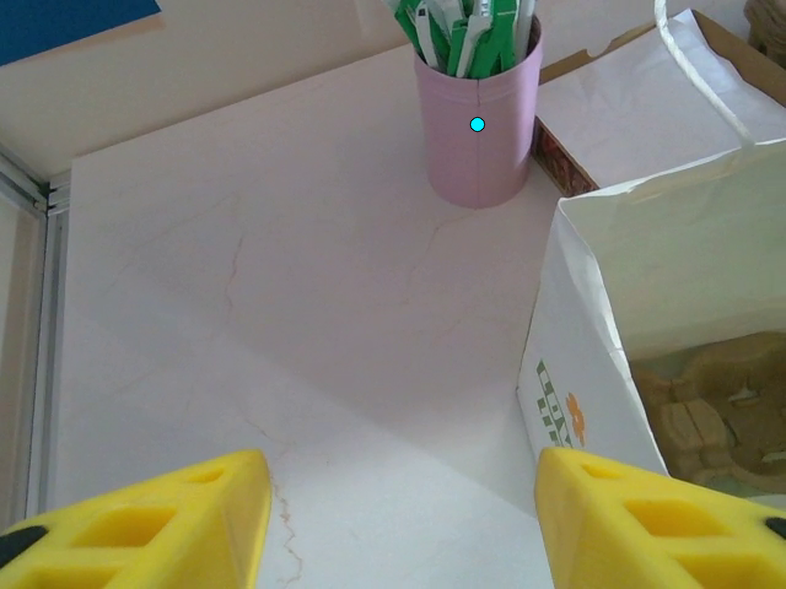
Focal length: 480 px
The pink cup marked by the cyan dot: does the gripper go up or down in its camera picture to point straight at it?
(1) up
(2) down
(1)
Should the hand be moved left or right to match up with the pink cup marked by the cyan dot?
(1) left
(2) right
(2)
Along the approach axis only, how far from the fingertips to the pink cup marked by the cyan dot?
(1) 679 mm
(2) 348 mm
(2)
